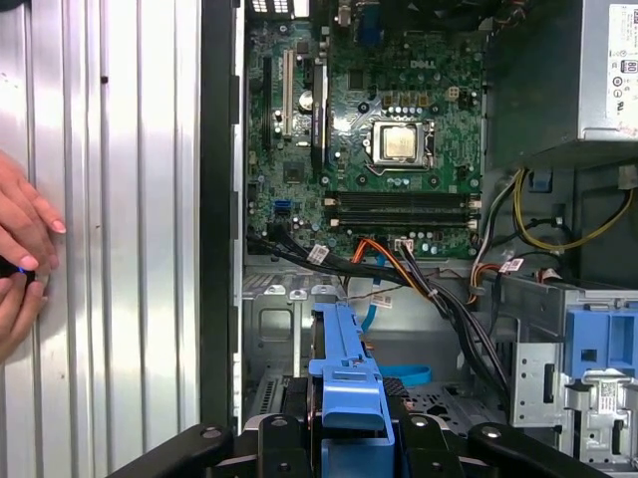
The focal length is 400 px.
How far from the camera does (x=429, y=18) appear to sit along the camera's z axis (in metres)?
0.342

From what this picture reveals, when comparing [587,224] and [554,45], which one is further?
[587,224]

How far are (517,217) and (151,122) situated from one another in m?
0.397

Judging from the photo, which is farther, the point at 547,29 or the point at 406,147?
the point at 406,147

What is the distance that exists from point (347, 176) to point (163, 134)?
20.6cm

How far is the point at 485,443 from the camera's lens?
0.345 ft

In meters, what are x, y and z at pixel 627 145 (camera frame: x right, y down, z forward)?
(0.228, -0.073, 0.287)

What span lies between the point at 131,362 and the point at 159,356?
0.033 meters

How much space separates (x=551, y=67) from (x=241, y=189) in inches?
10.12

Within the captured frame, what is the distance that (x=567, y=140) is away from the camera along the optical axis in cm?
28.5

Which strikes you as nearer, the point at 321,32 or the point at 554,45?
the point at 554,45

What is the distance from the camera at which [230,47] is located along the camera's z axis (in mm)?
253

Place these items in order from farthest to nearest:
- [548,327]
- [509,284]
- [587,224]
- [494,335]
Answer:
[587,224] > [494,335] > [509,284] > [548,327]

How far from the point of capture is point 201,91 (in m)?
0.252

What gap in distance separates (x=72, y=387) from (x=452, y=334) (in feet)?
1.407

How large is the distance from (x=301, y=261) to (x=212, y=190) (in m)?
0.126

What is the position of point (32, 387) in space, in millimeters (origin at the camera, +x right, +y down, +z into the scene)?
(-318, 160, 435)

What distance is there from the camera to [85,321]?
0.434 m

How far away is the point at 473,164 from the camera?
1.364ft

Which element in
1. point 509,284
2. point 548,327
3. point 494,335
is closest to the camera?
point 548,327

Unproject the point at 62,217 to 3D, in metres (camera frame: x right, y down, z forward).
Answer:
(-0.278, -0.030, 0.427)

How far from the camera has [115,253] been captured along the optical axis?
432 millimetres

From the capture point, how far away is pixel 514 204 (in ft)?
1.299
